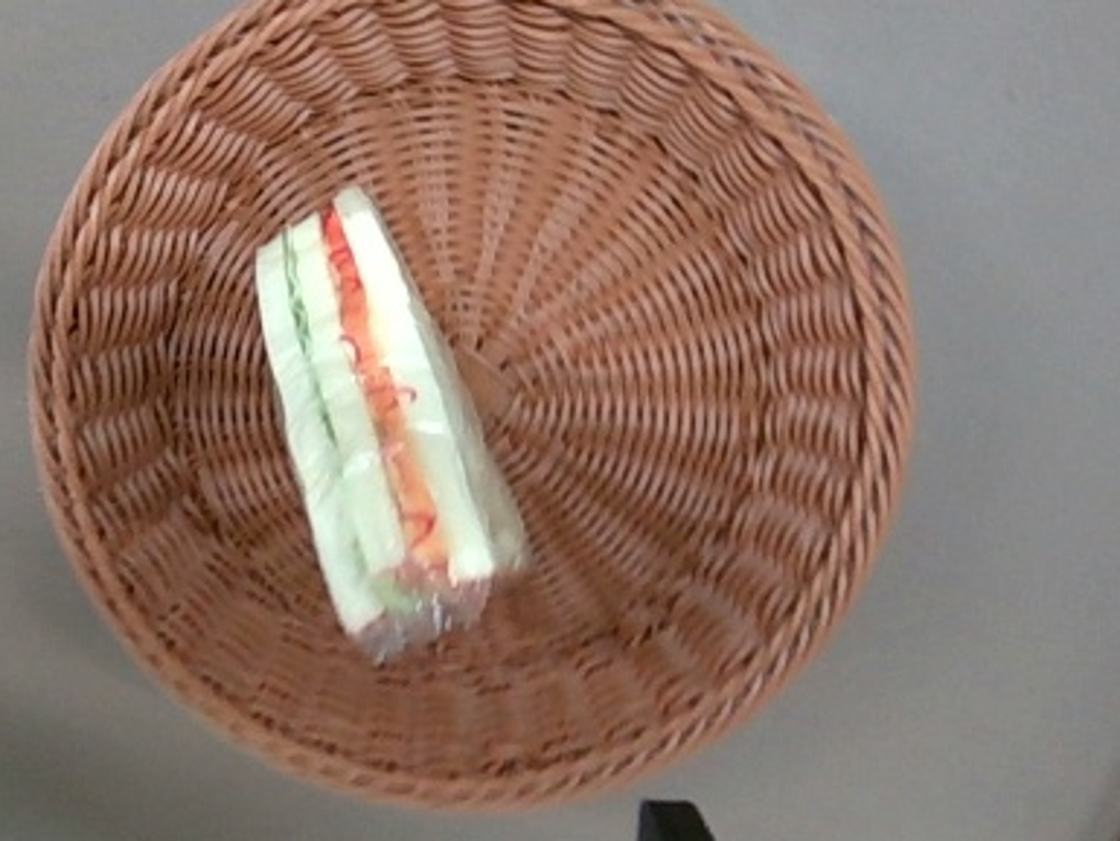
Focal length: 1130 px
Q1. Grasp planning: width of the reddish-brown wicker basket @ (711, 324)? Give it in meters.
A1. 0.285 m

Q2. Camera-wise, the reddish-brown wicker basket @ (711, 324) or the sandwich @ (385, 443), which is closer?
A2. the sandwich

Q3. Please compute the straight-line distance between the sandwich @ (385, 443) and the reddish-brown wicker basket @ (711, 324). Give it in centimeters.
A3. 14.2 cm

